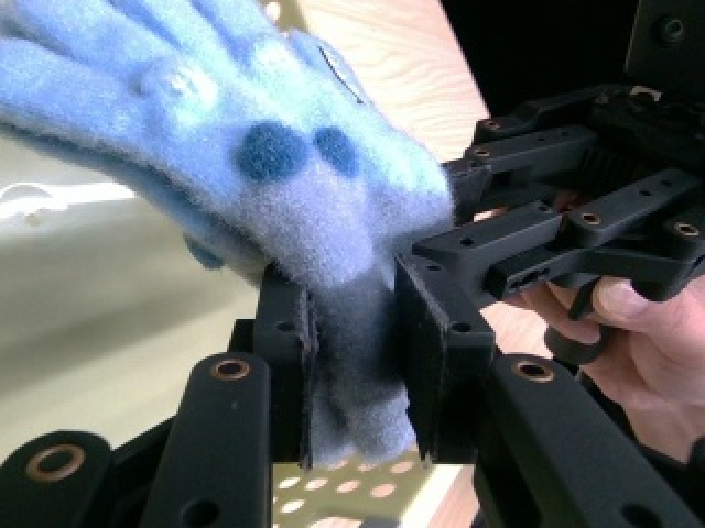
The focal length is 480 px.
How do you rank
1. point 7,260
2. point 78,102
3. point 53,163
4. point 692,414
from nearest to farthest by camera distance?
point 78,102 → point 7,260 → point 53,163 → point 692,414

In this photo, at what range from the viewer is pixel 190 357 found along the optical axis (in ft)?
0.675

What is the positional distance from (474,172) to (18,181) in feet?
0.542

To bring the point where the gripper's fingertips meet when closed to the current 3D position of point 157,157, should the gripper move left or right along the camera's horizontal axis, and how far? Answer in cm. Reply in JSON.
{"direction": "left", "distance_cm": 3.2}

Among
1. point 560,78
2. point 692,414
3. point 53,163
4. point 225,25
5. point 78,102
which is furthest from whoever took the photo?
point 560,78

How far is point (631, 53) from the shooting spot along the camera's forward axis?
17.1 cm

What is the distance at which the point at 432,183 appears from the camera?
4.61 inches

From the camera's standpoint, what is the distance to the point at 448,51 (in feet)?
1.997

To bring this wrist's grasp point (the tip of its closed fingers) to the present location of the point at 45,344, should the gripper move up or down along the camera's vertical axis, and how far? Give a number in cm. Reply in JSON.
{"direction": "down", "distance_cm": 2.2}

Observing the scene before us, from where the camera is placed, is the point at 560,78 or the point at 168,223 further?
the point at 560,78

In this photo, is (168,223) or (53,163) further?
(168,223)

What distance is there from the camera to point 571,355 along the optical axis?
0.211 meters

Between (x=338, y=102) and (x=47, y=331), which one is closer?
(x=338, y=102)

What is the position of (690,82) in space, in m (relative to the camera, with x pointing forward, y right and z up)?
(0.159, 0.106, 0.057)

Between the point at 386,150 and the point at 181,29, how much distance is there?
0.048 m

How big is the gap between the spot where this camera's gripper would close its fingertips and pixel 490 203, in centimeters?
7.1

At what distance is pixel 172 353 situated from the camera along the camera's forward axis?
200 mm

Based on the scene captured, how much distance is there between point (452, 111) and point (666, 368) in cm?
42.5

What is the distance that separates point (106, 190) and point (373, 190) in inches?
5.64

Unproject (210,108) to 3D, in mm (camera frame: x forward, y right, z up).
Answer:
(81, -25, 27)

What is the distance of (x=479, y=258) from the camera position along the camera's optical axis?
4.75 inches

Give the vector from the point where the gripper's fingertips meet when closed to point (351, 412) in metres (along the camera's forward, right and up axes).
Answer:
(-0.022, 0.000, -0.021)

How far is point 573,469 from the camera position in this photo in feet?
0.148

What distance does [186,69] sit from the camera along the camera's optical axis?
8.0 centimetres

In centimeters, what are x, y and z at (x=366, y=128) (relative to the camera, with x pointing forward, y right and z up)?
(10.5, 0.3, 3.0)

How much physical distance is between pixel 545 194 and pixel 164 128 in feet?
0.457
